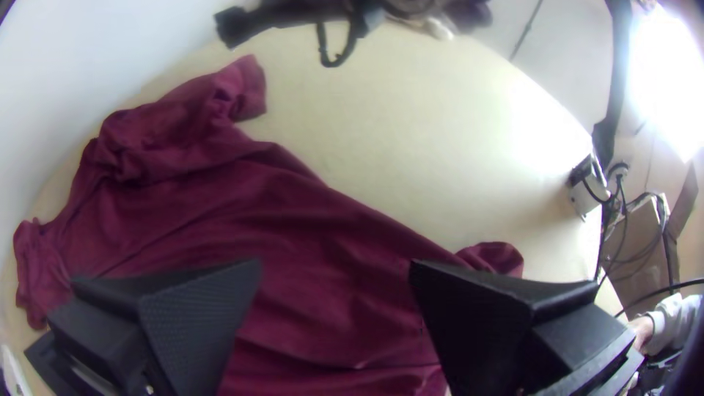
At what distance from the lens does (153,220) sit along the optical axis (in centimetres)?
21.2

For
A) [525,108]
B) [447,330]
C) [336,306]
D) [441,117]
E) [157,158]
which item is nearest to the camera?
[447,330]

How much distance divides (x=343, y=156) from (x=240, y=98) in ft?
0.506

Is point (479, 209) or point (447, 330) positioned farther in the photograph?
point (479, 209)

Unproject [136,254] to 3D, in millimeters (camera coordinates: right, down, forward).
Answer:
(-199, 52, 195)

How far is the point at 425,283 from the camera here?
9.2 centimetres

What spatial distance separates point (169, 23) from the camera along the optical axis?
0.347m

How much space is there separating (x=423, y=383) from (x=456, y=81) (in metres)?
0.425

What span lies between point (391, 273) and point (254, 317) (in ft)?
0.396

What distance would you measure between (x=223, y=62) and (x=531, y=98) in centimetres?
59.3

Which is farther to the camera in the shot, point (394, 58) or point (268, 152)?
point (394, 58)

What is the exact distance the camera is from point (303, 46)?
1.191ft

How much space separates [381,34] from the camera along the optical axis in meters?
0.403

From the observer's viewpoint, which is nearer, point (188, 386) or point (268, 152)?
point (188, 386)

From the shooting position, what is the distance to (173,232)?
20.9cm

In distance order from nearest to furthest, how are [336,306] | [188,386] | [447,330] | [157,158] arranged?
1. [188,386]
2. [447,330]
3. [336,306]
4. [157,158]

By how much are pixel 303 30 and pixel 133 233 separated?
42.9 cm

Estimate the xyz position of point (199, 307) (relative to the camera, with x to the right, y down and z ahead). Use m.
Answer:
(-0.039, 0.030, 0.062)

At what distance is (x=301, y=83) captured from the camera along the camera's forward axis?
0.317 m

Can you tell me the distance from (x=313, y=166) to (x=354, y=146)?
5.2cm

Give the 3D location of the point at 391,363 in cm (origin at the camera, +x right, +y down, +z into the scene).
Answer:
(4.9, 13.5, 17.9)

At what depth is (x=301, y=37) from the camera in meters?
0.379

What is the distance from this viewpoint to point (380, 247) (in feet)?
0.700
